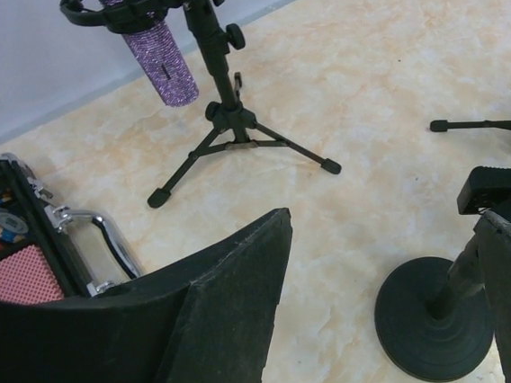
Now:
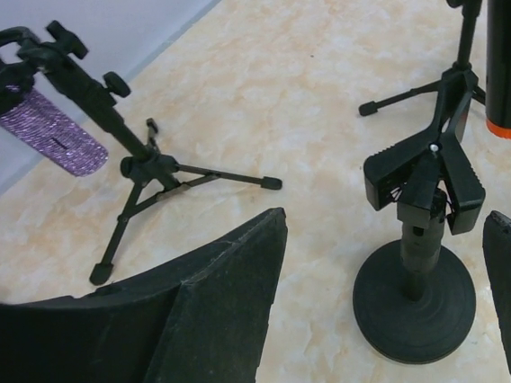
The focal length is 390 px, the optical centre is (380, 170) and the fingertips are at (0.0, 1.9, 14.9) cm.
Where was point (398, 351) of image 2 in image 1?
[406, 361]
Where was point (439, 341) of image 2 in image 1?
[448, 365]
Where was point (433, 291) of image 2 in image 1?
[455, 316]
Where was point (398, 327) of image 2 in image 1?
[413, 339]
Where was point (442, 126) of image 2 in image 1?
out of view
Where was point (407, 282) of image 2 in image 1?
[438, 300]
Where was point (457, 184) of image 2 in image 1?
out of view
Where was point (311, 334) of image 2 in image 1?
[329, 318]
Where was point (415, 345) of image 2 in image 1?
[423, 361]
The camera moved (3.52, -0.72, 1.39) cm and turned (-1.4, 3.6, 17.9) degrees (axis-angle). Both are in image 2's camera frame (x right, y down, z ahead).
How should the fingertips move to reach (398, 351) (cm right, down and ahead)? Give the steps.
Same point in image 1: (406, 361)
Lens distortion: small
Without the rotation = (406, 361) rotated by (1.4, -3.6, -17.9) degrees = (437, 335)
Disparity in x = 437 - 398 = 39 px
Pixels from centre = 437 - 380 = 57 px
Depth = (focal length · move right - pixels from centre · move ahead) / disparity = (390 · 3.52 - 57 · 1.39) / 39 = (1372.8 - 79.23) / 39 = 1293.57 / 39 = 33.2 cm
Right of the camera ≈ 1.6 cm
Down from the camera ≈ 15.5 cm
Offset = (right, down, depth) - fingertips = (1.6, 15.5, 33.2) - (0.0, 1.9, 14.9) = (1.6, 13.6, 18.3) cm
Between the fingers? no
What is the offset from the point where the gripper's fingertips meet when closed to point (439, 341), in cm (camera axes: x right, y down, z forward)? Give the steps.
Same point in image 1: (448, 365)
Lens distortion: small
Without the rotation = (448, 365) rotated by (1.4, -3.6, -17.9) degrees = (476, 325)
Disparity in x = 476 - 439 = 37 px
Pixels from centre = 476 - 380 = 96 px
Depth = (focal length · move right - pixels from centre · move ahead) / disparity = (390 · 3.52 - 96 · 1.39) / 37 = (1372.8 - 133.44) / 37 = 1239.36 / 37 = 33.5 cm
Right of the camera = (x - centre x) · depth / focal length = (439 - 380) · 33.5 / 390 = 5.1 cm
Down from the camera = (y - centre y) · depth / focal length = (341 - 170) · 33.5 / 390 = 14.7 cm
Offset = (right, down, depth) - fingertips = (5.1, 14.7, 33.5) - (0.0, 1.9, 14.9) = (5.1, 12.8, 18.6) cm
Between the fingers? no
